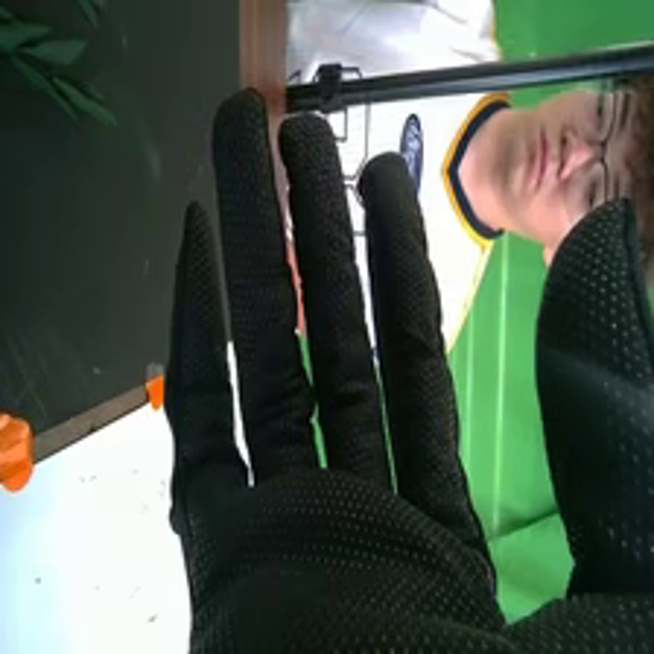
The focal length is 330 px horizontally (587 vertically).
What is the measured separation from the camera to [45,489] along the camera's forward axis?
15.4cm

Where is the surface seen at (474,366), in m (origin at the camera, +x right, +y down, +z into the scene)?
(0.559, 0.091, 1.275)

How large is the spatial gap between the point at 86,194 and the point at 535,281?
1381mm

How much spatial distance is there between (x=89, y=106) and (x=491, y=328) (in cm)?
131.9

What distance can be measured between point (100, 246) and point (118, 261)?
12mm

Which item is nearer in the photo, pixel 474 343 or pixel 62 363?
pixel 62 363

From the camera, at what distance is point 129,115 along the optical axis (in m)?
0.198

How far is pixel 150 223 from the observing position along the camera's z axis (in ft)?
0.701

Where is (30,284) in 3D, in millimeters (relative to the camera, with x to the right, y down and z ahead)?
(-135, -10, 147)

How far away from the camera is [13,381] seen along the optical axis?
0.141m

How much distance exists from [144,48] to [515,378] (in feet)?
4.413

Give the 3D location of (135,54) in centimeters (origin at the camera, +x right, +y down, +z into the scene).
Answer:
(-11.9, -9.3, 20.0)

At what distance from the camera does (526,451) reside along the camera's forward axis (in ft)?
4.115

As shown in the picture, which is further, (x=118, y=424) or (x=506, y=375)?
(x=506, y=375)

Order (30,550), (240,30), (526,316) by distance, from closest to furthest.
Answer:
(30,550) < (240,30) < (526,316)

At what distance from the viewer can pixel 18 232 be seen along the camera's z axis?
142mm

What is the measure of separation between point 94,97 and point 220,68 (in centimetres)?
13.8

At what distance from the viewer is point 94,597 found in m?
0.178

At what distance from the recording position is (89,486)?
0.572ft

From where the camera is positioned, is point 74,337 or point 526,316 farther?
point 526,316

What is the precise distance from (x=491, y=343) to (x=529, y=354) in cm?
13.8

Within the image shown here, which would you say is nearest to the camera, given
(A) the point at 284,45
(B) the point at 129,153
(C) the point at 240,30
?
(B) the point at 129,153

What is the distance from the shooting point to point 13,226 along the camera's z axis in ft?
0.460
